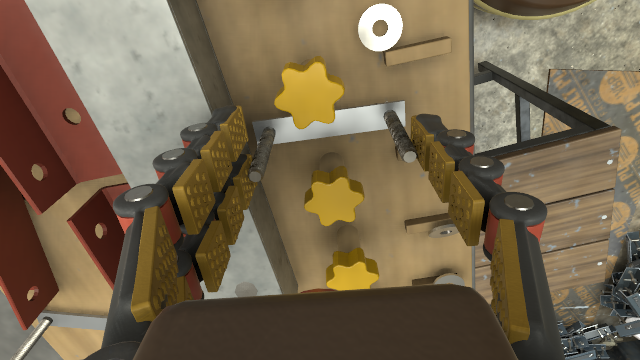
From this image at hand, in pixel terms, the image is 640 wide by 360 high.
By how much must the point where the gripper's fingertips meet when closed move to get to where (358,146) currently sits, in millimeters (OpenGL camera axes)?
(20, 9, -64)

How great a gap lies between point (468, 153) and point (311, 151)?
4.50 inches

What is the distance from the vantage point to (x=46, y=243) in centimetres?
27.3

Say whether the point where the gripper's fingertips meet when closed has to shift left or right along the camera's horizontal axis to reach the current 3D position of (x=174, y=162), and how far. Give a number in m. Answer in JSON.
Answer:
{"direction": "left", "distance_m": 0.054}

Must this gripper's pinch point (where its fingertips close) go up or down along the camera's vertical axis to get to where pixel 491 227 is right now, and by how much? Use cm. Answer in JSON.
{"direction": "down", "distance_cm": 2.6}

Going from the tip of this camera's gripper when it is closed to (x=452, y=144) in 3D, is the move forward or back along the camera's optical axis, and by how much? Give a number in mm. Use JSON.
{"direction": "back", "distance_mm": 24}

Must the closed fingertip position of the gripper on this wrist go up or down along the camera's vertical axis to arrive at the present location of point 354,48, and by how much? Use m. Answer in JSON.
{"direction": "up", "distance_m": 0.062}

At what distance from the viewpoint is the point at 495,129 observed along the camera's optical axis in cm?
115.5

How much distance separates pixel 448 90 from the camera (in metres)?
0.215

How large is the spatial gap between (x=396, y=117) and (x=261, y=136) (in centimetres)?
7.9

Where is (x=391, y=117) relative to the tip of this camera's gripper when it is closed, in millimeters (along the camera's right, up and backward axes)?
(36, 23, -37)

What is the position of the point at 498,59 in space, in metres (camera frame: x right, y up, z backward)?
(0.518, 0.350, -1.048)

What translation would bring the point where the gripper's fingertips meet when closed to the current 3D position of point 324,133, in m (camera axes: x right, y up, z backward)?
(-0.002, 0.017, -0.054)

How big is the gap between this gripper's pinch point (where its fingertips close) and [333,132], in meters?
0.057

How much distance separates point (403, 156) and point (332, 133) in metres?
0.065

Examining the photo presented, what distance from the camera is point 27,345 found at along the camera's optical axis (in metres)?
0.283

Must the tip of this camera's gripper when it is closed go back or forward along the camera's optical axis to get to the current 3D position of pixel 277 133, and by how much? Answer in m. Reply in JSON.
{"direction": "forward", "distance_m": 0.054}

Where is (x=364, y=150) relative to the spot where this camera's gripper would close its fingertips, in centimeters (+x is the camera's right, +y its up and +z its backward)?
(2.4, 0.7, -6.6)

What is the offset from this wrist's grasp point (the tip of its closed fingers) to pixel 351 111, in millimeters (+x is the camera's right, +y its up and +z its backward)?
(14, 29, -47)

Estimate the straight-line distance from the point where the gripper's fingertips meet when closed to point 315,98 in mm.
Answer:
27
